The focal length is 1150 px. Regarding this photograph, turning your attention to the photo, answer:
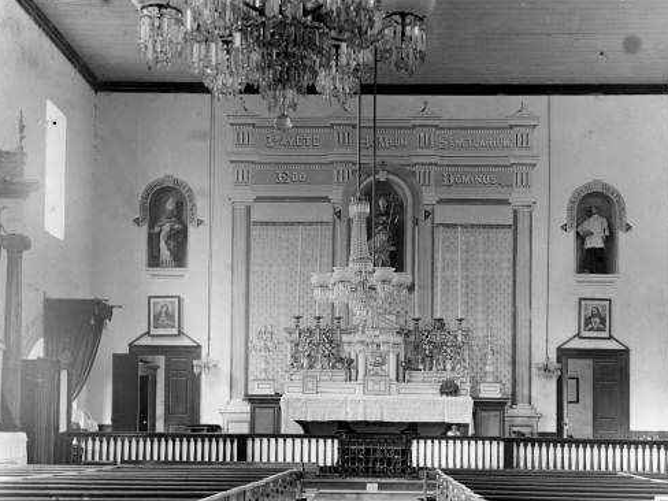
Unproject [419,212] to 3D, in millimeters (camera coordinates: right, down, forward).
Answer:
(1413, -621, 19012)

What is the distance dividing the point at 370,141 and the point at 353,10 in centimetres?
1027

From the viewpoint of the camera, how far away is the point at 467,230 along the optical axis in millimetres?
19065

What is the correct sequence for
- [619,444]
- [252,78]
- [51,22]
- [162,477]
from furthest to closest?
[51,22], [619,444], [252,78], [162,477]

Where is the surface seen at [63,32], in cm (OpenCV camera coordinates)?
(-404, -326, 1726)

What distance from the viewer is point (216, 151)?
19.4 m

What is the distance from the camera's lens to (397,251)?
1893 centimetres

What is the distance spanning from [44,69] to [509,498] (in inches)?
497

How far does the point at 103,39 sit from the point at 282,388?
6.11m

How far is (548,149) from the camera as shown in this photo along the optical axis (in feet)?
62.8

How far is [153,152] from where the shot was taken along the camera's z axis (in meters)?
19.4

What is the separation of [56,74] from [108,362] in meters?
4.72

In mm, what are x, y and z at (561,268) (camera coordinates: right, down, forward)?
(3744, 304, 18892)

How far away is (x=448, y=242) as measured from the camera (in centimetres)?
1902

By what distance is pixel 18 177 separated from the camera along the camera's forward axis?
1374cm

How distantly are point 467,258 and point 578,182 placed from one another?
7.30ft

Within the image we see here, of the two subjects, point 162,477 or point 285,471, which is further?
point 285,471

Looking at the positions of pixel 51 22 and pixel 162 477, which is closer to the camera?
pixel 162 477

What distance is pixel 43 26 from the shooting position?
16433 millimetres

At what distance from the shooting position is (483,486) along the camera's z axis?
7323mm

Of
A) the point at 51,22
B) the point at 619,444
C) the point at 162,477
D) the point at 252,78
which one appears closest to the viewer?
the point at 162,477

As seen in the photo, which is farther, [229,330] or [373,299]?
[229,330]

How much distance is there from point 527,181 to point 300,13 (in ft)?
34.4
